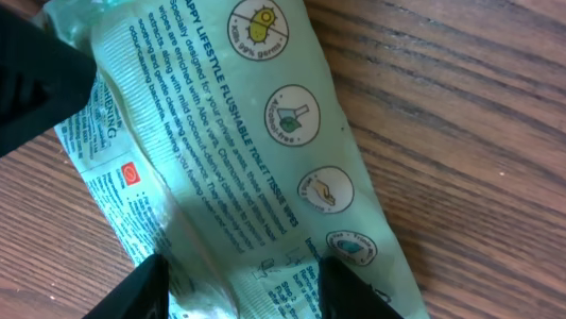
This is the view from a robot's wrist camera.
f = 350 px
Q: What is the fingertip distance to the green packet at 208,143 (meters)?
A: 0.042 m.
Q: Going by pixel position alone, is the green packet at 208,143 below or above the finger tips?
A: Above.
